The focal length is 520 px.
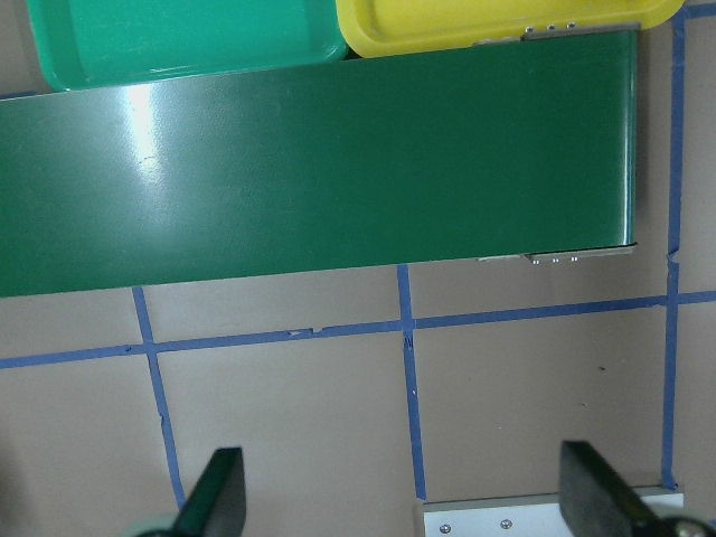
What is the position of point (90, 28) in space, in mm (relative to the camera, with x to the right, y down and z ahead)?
(-226, -201, 432)

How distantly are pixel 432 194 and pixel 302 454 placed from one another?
0.30 metres

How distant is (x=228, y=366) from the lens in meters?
0.50

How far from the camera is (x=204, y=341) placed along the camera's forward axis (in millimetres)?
496

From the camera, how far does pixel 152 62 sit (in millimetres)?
436

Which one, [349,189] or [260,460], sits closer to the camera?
[349,189]

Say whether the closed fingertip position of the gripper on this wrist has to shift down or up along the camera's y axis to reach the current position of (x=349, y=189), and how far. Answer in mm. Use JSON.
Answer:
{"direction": "up", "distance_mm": 116}

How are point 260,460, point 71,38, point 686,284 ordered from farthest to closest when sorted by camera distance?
point 260,460, point 686,284, point 71,38

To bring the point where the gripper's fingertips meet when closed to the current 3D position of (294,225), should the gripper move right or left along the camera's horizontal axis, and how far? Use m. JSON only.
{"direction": "left", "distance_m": 0.061}

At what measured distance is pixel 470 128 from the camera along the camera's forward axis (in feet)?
1.22

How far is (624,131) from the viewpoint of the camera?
0.37 metres

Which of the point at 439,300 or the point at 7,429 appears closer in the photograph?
the point at 439,300

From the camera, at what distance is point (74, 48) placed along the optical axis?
1.423 feet

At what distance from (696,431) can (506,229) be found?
306 mm

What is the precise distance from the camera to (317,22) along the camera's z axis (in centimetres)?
42.3

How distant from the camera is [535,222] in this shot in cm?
38.5

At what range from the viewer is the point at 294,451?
20.50 inches

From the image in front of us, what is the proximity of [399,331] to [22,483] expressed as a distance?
1.413 feet

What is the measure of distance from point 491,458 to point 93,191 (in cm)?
42.9

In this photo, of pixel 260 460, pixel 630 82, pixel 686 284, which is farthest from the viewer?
pixel 260 460

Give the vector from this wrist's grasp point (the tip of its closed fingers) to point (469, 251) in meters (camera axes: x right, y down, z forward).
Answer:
(0.070, -0.071, 0.231)

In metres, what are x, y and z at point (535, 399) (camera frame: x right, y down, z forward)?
(0.167, 0.125, 0.497)

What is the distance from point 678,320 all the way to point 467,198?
0.25 metres

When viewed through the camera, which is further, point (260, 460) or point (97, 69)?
point (260, 460)

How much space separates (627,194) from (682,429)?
0.876 feet

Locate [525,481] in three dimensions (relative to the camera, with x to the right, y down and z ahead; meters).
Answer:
(0.164, 0.212, 0.519)

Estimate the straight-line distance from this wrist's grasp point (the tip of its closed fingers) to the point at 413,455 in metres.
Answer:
0.38
